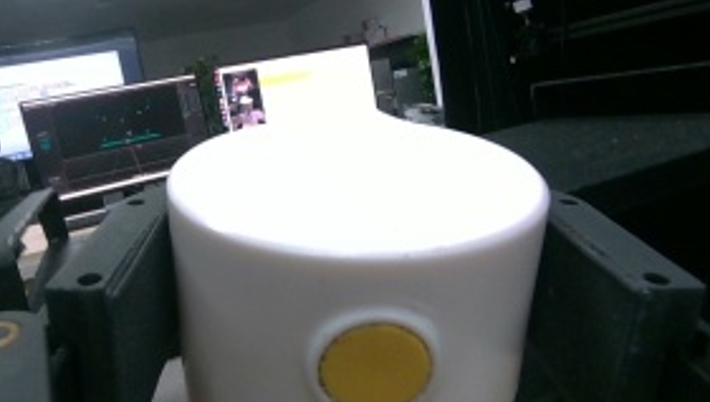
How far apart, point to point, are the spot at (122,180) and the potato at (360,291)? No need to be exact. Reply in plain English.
I'd need a view that shows the potato, and this one doesn't.

